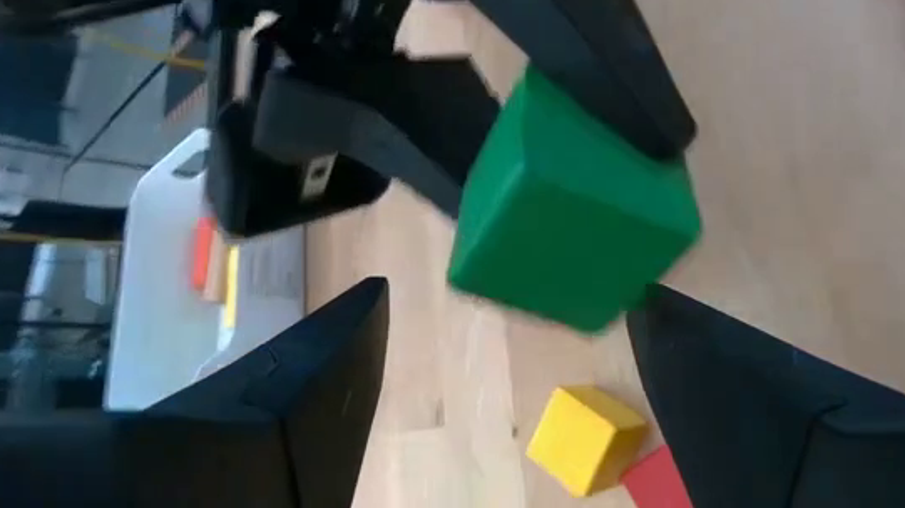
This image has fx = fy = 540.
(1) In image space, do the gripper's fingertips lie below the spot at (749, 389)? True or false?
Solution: false
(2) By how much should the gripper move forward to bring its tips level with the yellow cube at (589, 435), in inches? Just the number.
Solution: 2.6
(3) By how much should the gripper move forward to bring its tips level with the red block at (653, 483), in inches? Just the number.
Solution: 2.1
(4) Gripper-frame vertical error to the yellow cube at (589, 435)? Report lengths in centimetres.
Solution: down: 9.2
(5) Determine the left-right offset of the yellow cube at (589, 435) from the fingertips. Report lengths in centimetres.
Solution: right: 3.8
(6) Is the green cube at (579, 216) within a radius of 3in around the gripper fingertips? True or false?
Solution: true
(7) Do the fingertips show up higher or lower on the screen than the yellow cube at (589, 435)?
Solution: higher
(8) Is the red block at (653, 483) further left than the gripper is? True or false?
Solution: false
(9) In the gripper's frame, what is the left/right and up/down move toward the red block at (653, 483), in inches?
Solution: right: 2.3, down: 4.0
